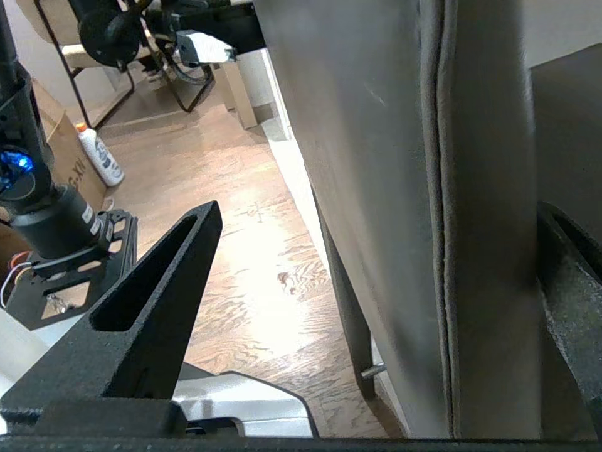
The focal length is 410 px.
Looking through the camera, the spot at column 135, row 162 is about 167.6 cm away.
From the viewpoint of this photo, the spot at column 51, row 219 is 50.4 cm away.
The spot at column 305, row 215 appears at a camera distance of 124.2 cm.
Of the spot at column 275, row 365 and the spot at column 3, row 236, the shallower in depth is the spot at column 275, row 365.
From the camera's viewpoint, the farther of the spot at column 9, row 250 and the spot at column 41, row 325 is the spot at column 9, row 250.
